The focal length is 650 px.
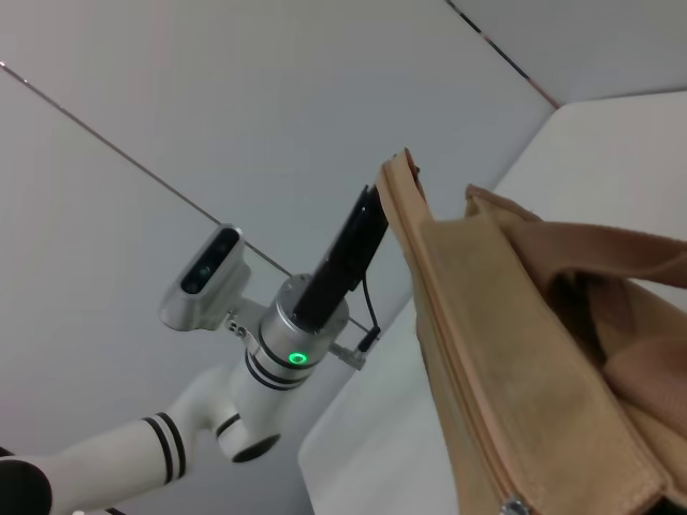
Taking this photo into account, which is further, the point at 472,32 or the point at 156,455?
the point at 472,32

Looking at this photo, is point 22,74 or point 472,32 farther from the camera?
point 472,32

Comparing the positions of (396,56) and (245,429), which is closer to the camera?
(245,429)

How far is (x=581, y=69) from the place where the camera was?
761 millimetres

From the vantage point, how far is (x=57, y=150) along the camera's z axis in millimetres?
763

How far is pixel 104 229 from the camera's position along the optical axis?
789 millimetres

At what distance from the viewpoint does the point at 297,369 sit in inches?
20.44

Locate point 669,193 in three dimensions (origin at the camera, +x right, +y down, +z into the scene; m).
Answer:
(0.276, -0.057, 0.570)

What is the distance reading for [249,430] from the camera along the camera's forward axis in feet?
1.90

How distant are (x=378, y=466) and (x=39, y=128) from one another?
540mm

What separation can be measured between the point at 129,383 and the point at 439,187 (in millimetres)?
477

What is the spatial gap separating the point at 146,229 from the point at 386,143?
1.060ft

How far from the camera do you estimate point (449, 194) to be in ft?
2.89

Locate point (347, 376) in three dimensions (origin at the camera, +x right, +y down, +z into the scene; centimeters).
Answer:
(-0.5, 16.2, 89.9)

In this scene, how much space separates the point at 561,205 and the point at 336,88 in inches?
12.43

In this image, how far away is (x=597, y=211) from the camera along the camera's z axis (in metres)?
0.64

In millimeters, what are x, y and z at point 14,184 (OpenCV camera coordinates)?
(-389, -87, 759)

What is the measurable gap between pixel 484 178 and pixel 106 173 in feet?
1.59

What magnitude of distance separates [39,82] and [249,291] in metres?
0.34

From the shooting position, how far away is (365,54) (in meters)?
0.82

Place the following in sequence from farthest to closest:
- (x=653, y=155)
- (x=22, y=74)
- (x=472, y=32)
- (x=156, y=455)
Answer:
(x=472, y=32) > (x=22, y=74) > (x=653, y=155) > (x=156, y=455)

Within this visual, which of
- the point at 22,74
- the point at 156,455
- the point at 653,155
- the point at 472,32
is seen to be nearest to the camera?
the point at 156,455

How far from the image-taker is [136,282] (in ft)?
2.65
